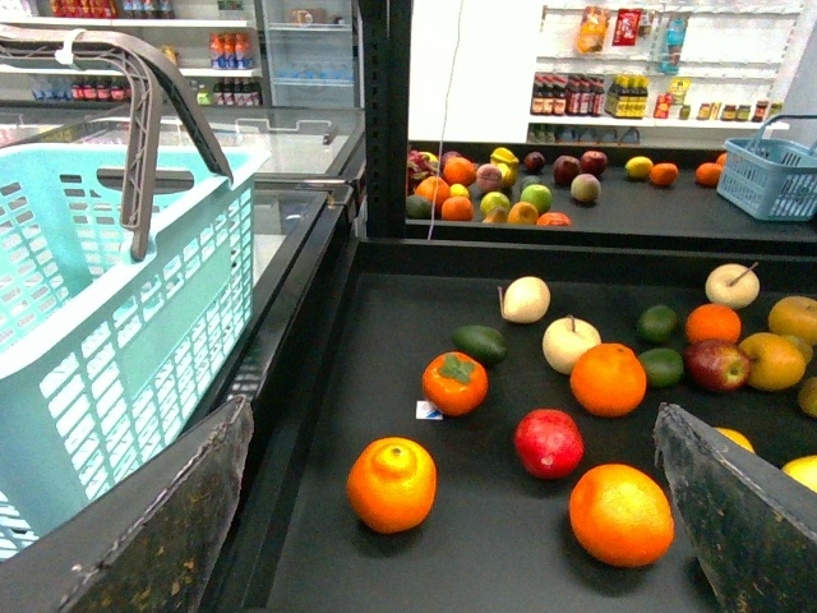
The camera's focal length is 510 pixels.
Operator: How far apart are the fingertips and the turquoise basket at (116, 293) in centimeters? Answer in JSON.
Robot: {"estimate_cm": 24.7}
